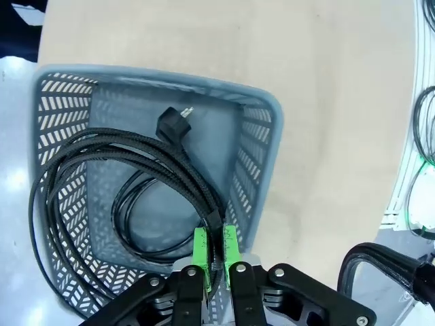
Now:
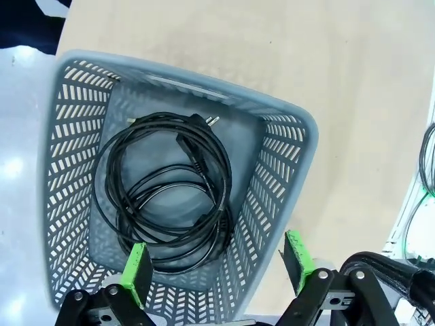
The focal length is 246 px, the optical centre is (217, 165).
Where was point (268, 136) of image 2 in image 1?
[245, 119]
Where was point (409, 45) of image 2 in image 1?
[386, 13]
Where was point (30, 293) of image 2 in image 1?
[48, 299]
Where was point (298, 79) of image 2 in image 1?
[272, 60]
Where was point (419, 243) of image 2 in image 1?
[421, 213]
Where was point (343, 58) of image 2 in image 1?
[316, 33]
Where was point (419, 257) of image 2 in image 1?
[424, 227]
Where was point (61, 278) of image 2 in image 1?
[66, 278]
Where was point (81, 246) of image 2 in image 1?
[83, 245]
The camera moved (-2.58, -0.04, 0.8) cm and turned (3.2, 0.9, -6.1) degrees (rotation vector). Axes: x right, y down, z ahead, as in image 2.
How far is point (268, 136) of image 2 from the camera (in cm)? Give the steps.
In image 1: (245, 119)
Lens distortion: small
Corrected for the turn = (245, 119) rotated by (-3.2, -0.9, 6.1) degrees = (245, 136)
Shift in x = 245 - 268 = -23 px
Pixels from centre = 245 - 217 = 28 px
Depth = (focal length × move right - pixels from centre × move ahead) / shift = (246 × (-2.58) - 28 × 0.8) / (-23) = (-634.68 - 22.4) / (-23) = -657.08 / (-23) = 28.6 cm
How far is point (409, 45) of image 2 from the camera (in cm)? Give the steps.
In image 1: (386, 13)
Lens distortion: too large to triangulate
Depth ≈ 28.1 cm
